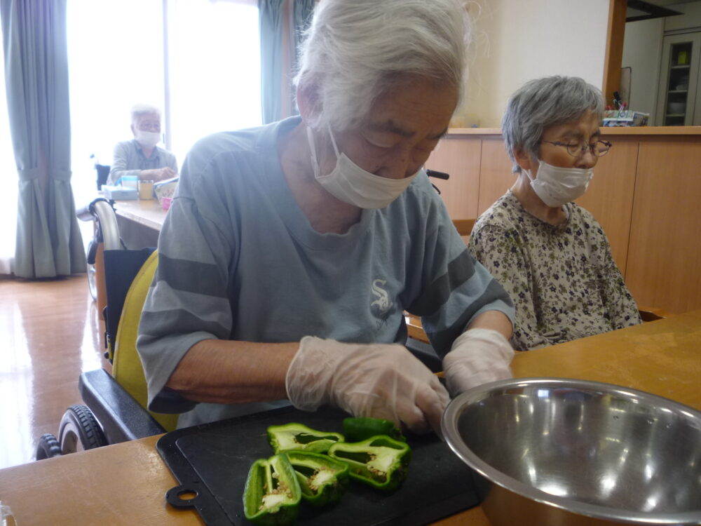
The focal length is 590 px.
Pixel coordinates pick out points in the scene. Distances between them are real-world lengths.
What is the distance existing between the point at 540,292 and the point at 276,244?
0.93 metres

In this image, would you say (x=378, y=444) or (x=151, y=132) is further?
(x=151, y=132)

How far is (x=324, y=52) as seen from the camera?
884 millimetres

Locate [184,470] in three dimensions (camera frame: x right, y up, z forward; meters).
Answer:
(-0.19, -0.23, 0.67)

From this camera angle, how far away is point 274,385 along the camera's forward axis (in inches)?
33.2

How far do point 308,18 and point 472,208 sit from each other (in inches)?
146

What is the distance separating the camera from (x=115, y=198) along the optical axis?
3.32 m

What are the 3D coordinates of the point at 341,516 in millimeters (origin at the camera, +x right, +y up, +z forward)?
(-9, -251, 590)

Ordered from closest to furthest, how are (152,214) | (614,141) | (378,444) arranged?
(378,444) → (152,214) → (614,141)

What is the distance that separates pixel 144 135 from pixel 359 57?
4.04 m

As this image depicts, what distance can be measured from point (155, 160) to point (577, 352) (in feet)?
13.7

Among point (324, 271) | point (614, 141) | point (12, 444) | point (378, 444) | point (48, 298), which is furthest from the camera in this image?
point (48, 298)

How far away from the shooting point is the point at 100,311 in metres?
1.51

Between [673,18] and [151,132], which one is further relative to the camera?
[673,18]

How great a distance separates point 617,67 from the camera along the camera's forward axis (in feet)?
13.7

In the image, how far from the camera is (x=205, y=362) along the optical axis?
0.86m

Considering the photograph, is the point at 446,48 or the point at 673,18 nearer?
the point at 446,48

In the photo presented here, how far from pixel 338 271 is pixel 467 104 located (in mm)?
355

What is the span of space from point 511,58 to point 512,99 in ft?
11.5

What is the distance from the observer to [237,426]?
79cm

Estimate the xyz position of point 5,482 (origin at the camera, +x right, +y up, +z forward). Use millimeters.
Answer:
(-362, -231, 625)

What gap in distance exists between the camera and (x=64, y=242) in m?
4.74

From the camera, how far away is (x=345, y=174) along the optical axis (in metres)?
0.96
